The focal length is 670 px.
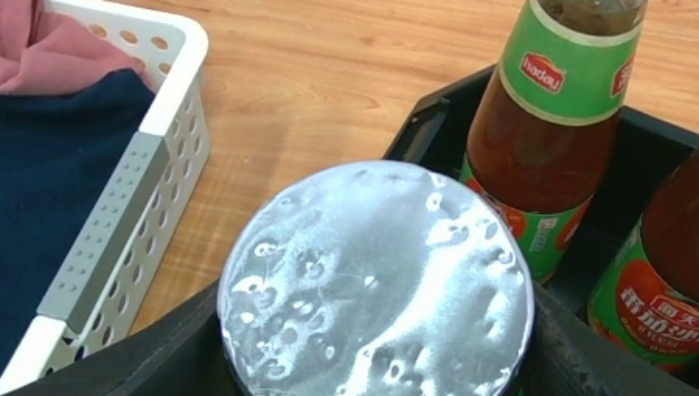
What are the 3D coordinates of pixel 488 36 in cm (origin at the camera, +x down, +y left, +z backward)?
(-10.1, -8.8, -41.5)

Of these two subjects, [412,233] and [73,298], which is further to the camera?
[73,298]

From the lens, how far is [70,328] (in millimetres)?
224

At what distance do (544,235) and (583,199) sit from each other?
2.2 cm

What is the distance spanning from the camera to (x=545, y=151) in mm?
216

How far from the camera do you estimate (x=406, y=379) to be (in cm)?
10.4

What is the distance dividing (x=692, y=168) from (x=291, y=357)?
15.9 cm

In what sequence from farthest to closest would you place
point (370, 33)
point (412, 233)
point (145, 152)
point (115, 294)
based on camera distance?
point (370, 33) → point (115, 294) → point (145, 152) → point (412, 233)

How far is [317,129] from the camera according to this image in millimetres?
373

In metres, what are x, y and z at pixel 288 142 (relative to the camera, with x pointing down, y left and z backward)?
(-0.030, 0.032, -0.368)

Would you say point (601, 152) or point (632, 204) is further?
point (632, 204)

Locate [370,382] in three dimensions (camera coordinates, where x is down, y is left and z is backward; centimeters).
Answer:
(2.9, -0.4, -10.4)

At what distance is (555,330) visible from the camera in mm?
108

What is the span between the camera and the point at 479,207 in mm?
119

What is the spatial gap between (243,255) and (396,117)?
26.7 cm

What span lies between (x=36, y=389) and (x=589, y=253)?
0.930 ft

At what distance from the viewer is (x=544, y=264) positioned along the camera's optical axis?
0.272m

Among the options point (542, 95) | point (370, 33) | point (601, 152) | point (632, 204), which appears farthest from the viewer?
point (370, 33)

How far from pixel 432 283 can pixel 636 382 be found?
3.7 centimetres

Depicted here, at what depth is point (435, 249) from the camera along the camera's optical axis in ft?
0.378

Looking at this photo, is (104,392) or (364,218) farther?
(364,218)

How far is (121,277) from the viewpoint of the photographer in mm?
280
